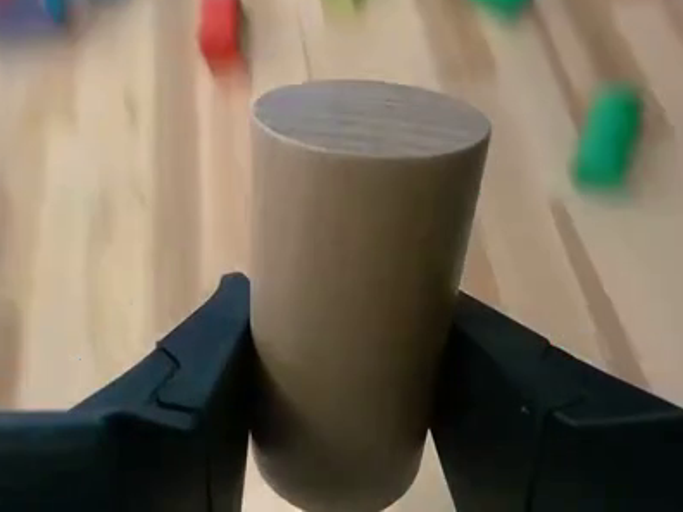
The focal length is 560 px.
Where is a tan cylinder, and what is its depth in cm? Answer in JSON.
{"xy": [368, 149], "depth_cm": 6.7}
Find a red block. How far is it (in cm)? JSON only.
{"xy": [223, 6], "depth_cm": 44.4}
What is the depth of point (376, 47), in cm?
42.9
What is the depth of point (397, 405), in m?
0.08
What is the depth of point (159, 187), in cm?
41.3
